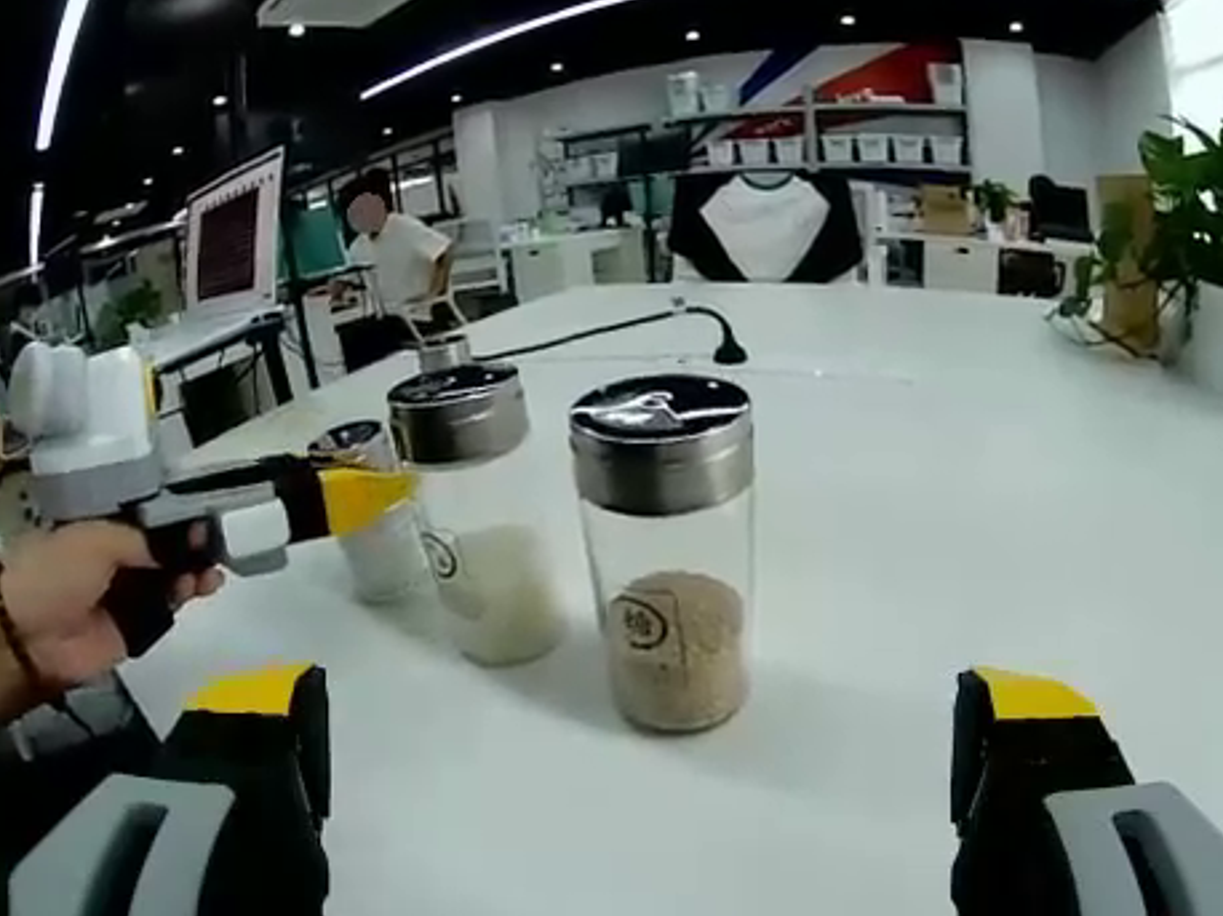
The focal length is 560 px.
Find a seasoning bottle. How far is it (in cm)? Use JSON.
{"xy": [660, 444], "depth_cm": 14.0}
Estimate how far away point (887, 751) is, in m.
0.162
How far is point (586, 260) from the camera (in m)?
3.754
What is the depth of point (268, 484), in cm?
20.2
